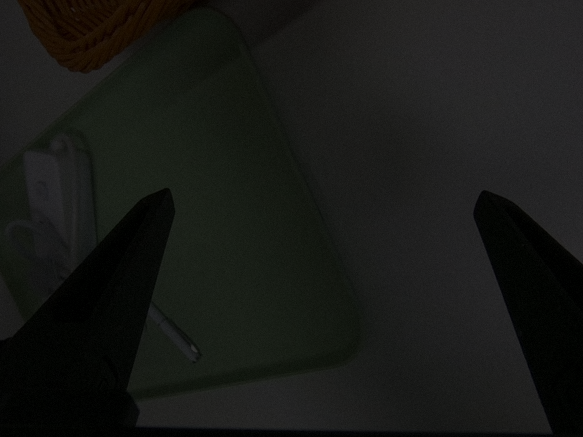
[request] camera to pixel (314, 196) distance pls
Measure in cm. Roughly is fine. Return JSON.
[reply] {"value_cm": 27}
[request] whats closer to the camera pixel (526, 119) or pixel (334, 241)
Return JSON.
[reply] {"value": "pixel (526, 119)"}
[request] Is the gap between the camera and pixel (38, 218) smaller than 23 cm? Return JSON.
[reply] {"value": false}
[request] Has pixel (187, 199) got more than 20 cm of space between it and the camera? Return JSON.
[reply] {"value": true}
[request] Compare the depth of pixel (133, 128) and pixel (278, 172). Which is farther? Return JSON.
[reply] {"value": "pixel (133, 128)"}
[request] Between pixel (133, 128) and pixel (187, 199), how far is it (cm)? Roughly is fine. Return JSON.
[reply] {"value_cm": 7}
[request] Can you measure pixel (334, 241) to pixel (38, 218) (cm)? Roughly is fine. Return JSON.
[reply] {"value_cm": 27}
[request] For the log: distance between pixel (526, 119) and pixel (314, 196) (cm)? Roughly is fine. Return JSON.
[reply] {"value_cm": 13}
